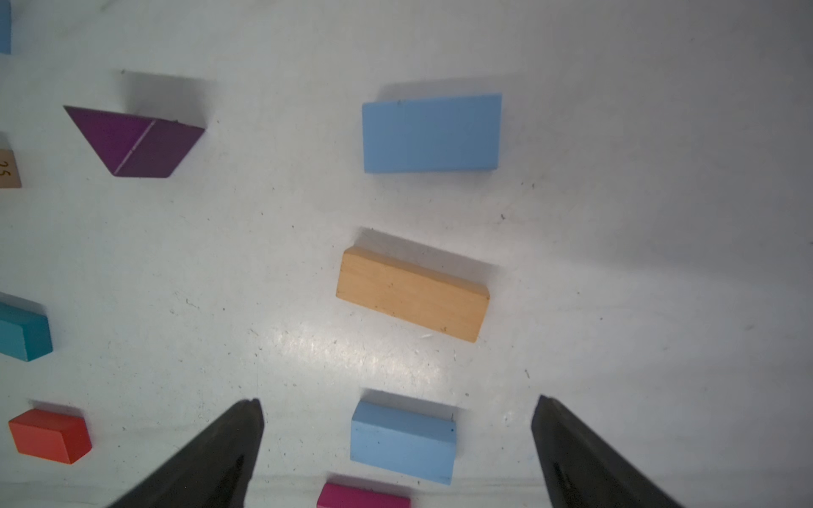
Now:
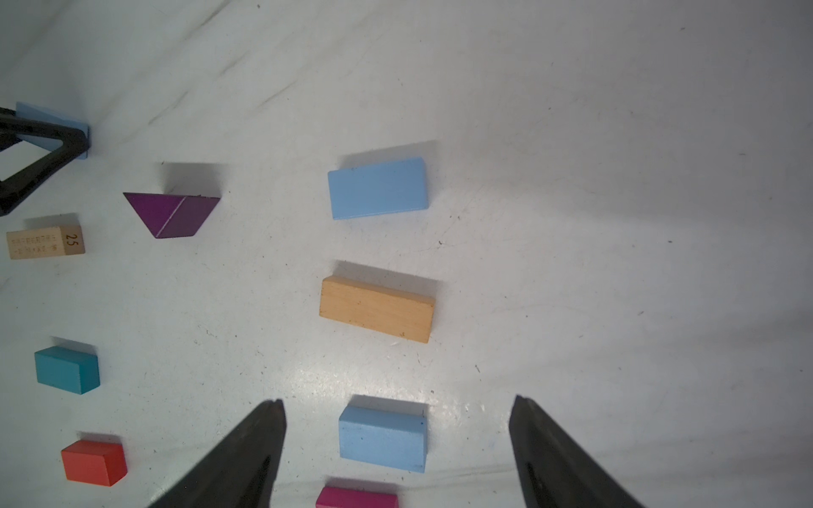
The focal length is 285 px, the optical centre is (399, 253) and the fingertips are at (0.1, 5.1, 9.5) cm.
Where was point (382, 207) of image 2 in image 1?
[437, 162]
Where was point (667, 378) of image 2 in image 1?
[761, 405]
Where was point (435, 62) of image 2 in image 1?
out of view
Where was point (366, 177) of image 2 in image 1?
[417, 117]
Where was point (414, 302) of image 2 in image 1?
[464, 292]
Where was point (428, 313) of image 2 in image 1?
[481, 306]
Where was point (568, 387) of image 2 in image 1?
[636, 404]
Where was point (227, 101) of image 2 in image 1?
out of view
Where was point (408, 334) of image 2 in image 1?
[452, 330]
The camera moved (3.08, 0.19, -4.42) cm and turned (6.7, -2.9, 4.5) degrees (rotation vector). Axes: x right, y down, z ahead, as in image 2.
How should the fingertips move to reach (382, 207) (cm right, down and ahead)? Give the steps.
In image 1: (437, 162)
Lens distortion: small
Without the rotation = (437, 162) rotated by (-6.7, 2.9, -4.5) degrees = (445, 194)
Disparity in x = 445 - 382 = 63 px
Pixels from centre = 445 - 399 = 46 px
Depth = (focal length * move right - pixels from centre * move ahead) / disparity = (285 * 3.08 - 46 * (-4.42)) / 63 = (877.8 - (-203.32)) / 63 = 1081.12 / 63 = 17.2 cm
Right of the camera: about -1.0 cm
Down from the camera: about -2.6 cm
From the fingertips = (right, down, depth) - fingertips = (-1.0, -2.6, 17.2) - (0.1, 5.1, 9.5) = (-1.1, -7.7, 7.7) cm
If I closed now, would that point be between the fingertips? no
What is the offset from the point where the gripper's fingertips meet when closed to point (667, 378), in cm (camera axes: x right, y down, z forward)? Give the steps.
In image 1: (761, 405)
Lens distortion: small
Without the rotation = (761, 405) rotated by (-6.7, 2.9, -4.5) degrees = (844, 430)
Disparity in x = 844 - 667 = 177 px
Pixels from centre = 844 - 399 = 445 px
Depth = (focal length * move right - pixels from centre * move ahead) / disparity = (285 * 3.08 - 445 * (-4.42)) / 177 = (877.8 - (-1966.9)) / 177 = 2844.7 / 177 = 16.1 cm
Right of the camera: about 15.2 cm
Down from the camera: about 6.6 cm
From the fingertips = (right, down, depth) - fingertips = (15.2, 6.6, 16.1) - (0.1, 5.1, 9.5) = (15.1, 1.5, 6.6) cm
If I closed now, would that point be between the fingertips? no
